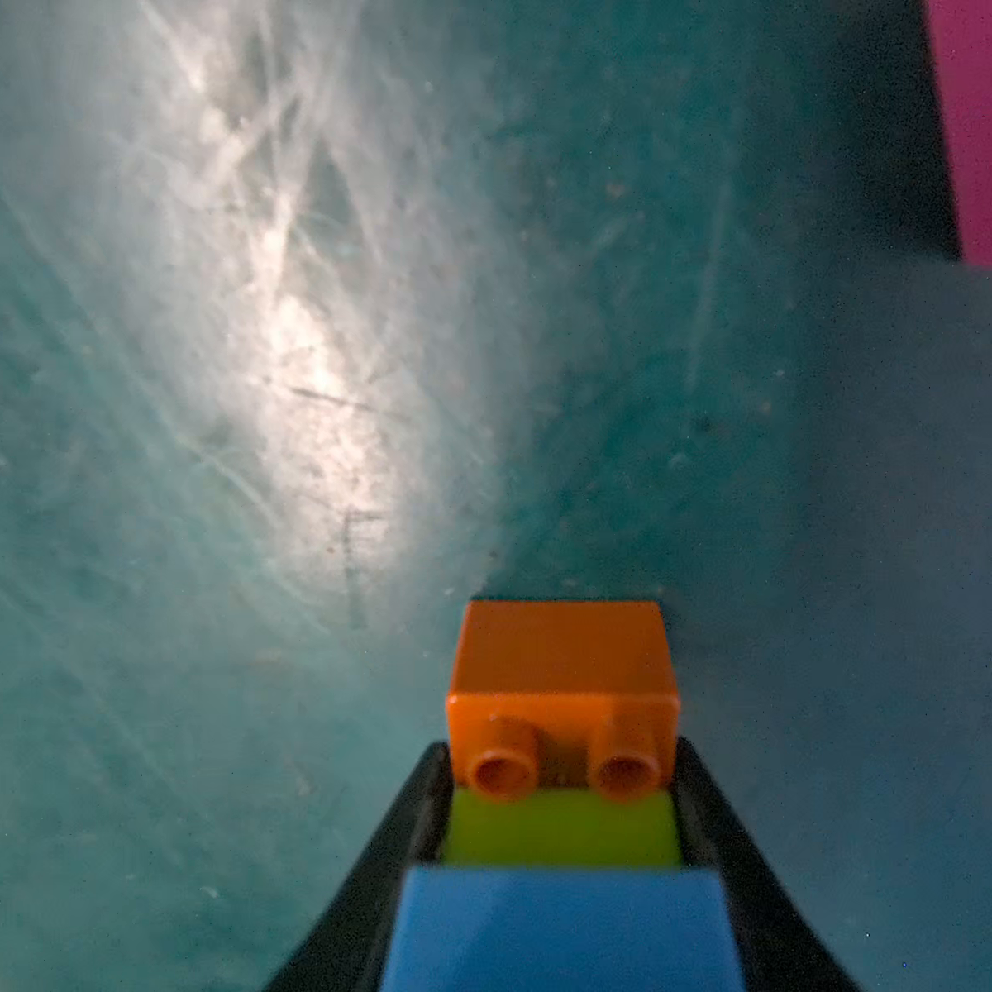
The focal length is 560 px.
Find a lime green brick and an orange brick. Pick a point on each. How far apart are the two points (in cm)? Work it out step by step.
Lime green brick: pixel (565, 828), depth ≈ 7.6 cm
Orange brick: pixel (565, 687), depth ≈ 7.6 cm
Gap in the image plane ≈ 1.8 cm
Depth gap = 7.6 - 7.6 = 0.0 cm
Distance = √(gap in the image plane² + depth gap²) = √(1.8² + 0.0²) = 1.8 cm
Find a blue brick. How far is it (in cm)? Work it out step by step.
Pixel: (531, 932)
Opposite edges: (394, 929), (730, 929)
Size in the image = 730 - 394 = 336 px
Physical size ≈ 3.5 cm
Depth = focal length · physical size / size in the image = 560 · 3.5 / 336 = 5.8 cm
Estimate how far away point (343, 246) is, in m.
0.071
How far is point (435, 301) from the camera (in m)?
0.074
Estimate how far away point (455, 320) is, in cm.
7.4
